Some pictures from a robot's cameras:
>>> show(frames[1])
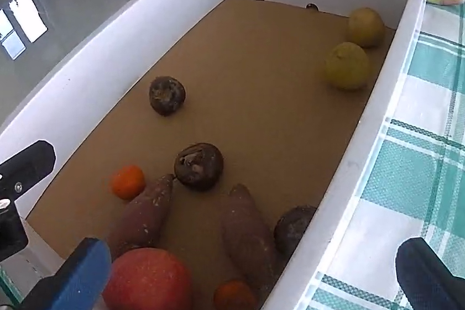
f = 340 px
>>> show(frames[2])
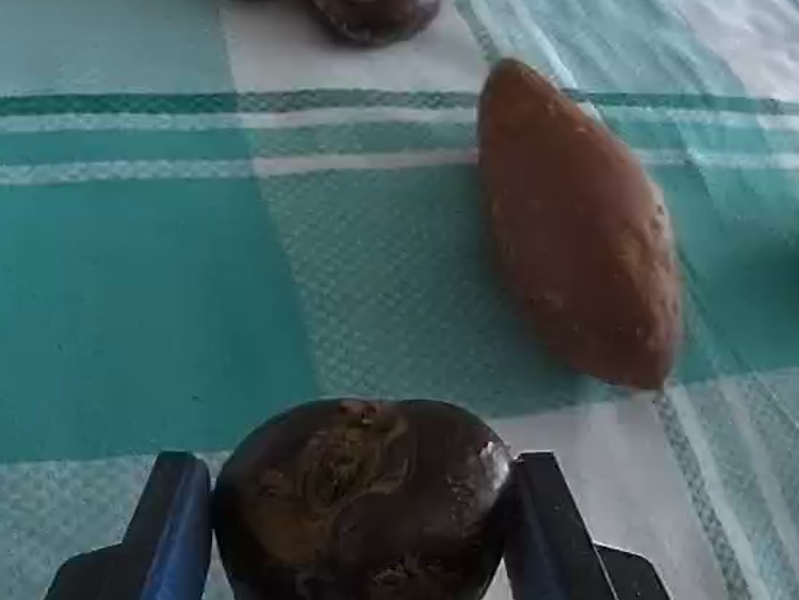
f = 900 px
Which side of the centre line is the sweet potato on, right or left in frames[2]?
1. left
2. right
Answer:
2
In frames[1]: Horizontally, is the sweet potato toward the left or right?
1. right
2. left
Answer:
2
